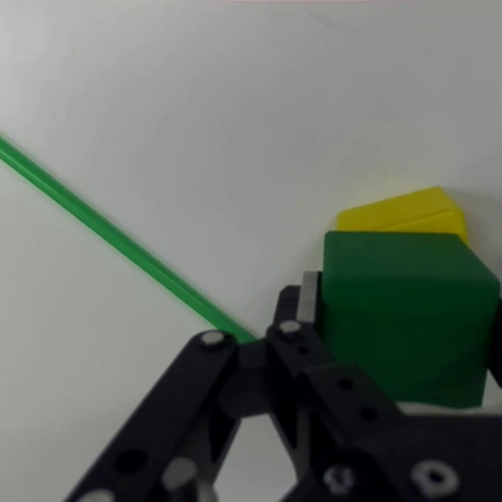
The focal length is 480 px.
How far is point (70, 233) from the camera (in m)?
0.25
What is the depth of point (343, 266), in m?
0.15
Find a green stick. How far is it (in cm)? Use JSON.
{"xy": [86, 213], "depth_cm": 23.9}
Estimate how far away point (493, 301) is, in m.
0.14
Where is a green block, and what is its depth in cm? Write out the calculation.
Location: (409, 314)
Opposite edges: (324, 311), (491, 323)
Size in pixels = √((491 - 324)² + (323 - 311)²) = 167 px
Actual size ≈ 5.1 cm
Depth = focal length · actual size / size in pixels = 480 · 5.1 / 167 = 14.7 cm
